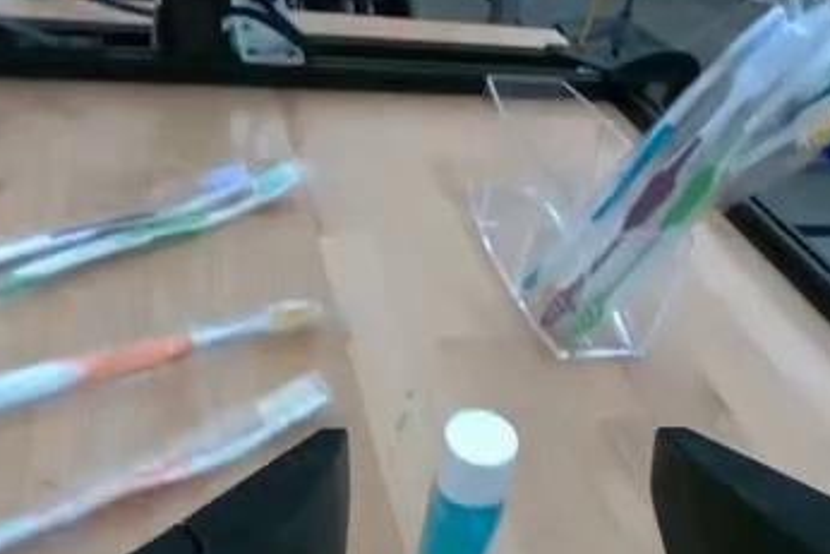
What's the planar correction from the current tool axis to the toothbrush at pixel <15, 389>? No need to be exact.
Shift 18 cm left and 8 cm down.

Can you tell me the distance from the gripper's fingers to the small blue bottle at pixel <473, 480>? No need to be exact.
approx 12 cm

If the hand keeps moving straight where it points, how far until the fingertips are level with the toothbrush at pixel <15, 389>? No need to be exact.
The toothbrush at pixel <15, 389> is 20 cm ahead.

